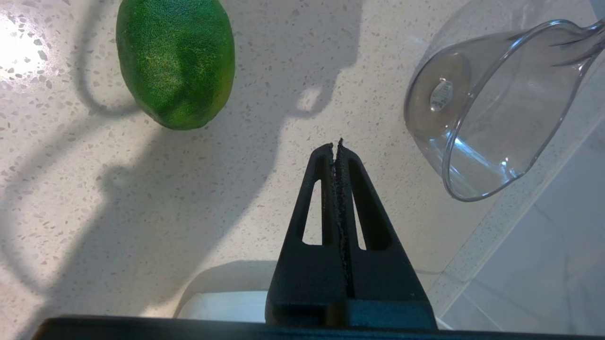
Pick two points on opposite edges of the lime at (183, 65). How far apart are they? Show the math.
Real size ≈ 5.8 cm
Opposite edges: (119, 65), (234, 65)
Size in the image = 234 − 119 = 115 px
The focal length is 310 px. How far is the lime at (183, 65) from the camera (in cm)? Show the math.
Depth = focal length × real size ÷ size in the image = 310 × 5.8 ÷ 115 = 15.6 cm
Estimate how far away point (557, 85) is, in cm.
28.7
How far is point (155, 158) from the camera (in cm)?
22.2
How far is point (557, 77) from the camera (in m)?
0.282
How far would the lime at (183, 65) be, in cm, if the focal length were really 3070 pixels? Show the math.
Depth = focal length × real size ÷ size in the image = 3070 × 5.8 ÷ 115 = 154.8 cm
